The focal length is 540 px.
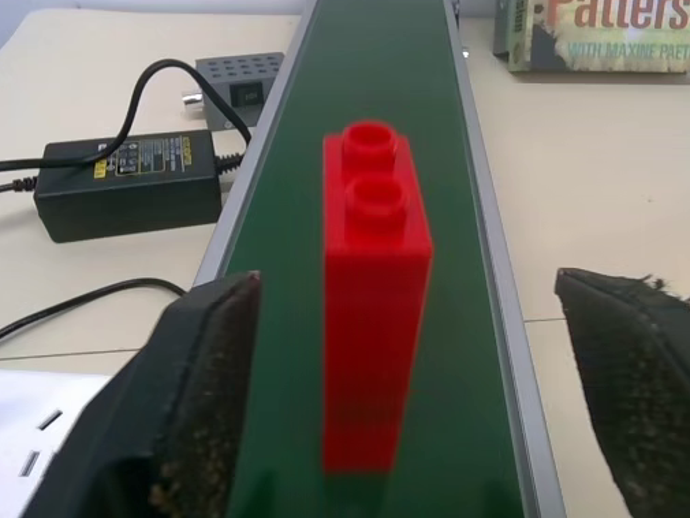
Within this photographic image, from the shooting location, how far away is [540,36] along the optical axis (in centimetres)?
41.6

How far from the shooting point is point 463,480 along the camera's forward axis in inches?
4.77

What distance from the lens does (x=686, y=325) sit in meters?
0.07

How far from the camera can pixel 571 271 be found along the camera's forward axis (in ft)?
0.32

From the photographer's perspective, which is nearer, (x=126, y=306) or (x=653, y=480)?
(x=653, y=480)

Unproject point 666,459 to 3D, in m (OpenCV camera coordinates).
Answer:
(0.041, 0.026, 0.068)

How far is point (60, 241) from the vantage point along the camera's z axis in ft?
0.92

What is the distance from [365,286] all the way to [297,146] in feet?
0.47

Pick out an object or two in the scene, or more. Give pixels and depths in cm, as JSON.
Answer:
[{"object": "block", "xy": [375, 290], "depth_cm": 8.6}]

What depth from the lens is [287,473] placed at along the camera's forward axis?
4.78 inches

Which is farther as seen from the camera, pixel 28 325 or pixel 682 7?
pixel 682 7

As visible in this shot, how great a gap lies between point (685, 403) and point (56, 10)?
609 millimetres

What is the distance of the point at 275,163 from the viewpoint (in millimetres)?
211

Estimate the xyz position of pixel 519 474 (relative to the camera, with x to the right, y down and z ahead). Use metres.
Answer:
(0.040, 0.049, 0.122)

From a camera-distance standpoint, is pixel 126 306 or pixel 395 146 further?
pixel 126 306

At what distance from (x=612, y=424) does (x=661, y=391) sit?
1.5 centimetres

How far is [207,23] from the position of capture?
1.634ft

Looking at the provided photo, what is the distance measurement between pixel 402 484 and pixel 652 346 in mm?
69
